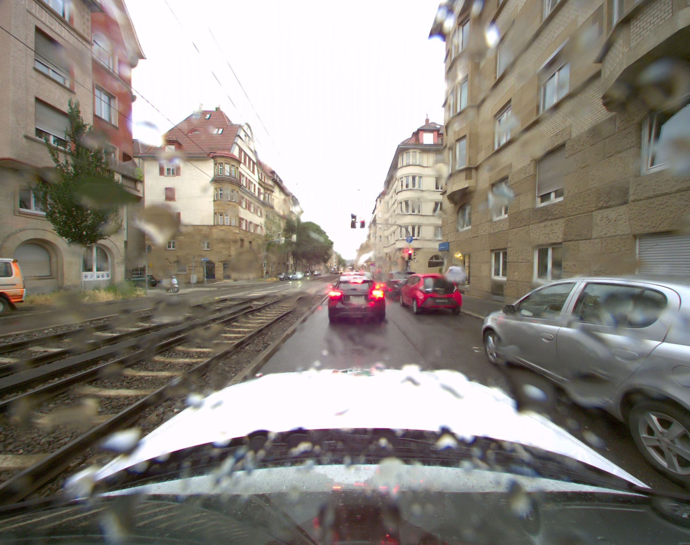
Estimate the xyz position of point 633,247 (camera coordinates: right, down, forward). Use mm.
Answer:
(6920, -575, 6285)

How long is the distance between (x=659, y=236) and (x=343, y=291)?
7.52 meters

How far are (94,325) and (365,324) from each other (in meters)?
7.85

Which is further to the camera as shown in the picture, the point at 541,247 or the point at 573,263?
the point at 541,247

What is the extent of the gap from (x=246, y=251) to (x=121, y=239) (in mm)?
21491

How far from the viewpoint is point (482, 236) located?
524 inches

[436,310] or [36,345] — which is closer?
[36,345]

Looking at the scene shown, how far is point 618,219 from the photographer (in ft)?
21.5

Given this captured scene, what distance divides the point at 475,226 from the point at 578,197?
6.33 metres

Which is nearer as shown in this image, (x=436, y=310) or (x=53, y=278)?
(x=436, y=310)

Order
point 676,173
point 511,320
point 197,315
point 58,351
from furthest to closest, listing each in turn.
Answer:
1. point 197,315
2. point 676,173
3. point 58,351
4. point 511,320

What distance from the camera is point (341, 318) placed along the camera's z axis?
7618mm

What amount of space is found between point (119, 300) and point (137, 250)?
3127 centimetres

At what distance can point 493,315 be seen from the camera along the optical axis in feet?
14.1

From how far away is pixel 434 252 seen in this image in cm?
3424

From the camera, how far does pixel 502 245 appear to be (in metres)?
11.6

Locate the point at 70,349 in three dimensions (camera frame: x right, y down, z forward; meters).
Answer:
(-5.36, 1.49, 4.96)

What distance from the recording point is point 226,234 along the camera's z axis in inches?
1344

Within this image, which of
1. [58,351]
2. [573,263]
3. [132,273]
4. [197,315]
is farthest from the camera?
[132,273]

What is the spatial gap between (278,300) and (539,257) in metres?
11.9

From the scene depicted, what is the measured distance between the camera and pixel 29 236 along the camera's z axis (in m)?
13.0

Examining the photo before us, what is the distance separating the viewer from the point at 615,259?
661cm

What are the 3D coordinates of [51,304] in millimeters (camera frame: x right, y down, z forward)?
(-12059, 1344, 10433)
